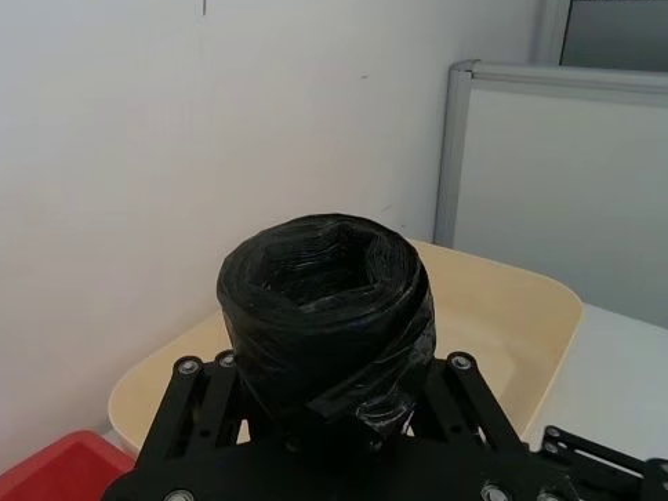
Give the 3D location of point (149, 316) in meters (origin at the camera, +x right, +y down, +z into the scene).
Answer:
(-0.149, 0.054, 0.429)

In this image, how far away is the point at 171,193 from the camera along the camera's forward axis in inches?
16.22

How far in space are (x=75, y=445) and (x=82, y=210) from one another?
0.151 meters

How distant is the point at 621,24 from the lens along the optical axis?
848mm

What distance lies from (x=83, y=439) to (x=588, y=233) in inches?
24.91

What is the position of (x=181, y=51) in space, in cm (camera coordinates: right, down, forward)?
(-10.8, -14.1, 38.3)

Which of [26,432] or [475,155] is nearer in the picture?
[26,432]

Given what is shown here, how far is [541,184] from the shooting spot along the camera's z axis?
72.0cm

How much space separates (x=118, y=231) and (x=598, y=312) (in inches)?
20.19

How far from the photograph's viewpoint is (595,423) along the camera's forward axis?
1.506 ft

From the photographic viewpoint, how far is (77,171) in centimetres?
34.5

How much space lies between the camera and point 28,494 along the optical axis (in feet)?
0.987

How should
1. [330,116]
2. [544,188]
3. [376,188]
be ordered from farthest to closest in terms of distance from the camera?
[544,188], [376,188], [330,116]

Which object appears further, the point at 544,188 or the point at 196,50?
the point at 544,188

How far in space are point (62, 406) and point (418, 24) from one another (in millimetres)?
527

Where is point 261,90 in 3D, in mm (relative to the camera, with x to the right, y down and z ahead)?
(-61, -133, 456)

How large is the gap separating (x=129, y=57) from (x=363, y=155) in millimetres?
309

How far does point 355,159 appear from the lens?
0.600 m

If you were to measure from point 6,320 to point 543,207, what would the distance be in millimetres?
633

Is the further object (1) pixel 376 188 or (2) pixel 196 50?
(1) pixel 376 188

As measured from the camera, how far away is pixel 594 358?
53.9 centimetres

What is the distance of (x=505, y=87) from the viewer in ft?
2.288

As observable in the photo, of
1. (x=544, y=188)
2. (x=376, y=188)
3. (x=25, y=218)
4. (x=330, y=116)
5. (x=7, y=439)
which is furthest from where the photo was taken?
(x=544, y=188)
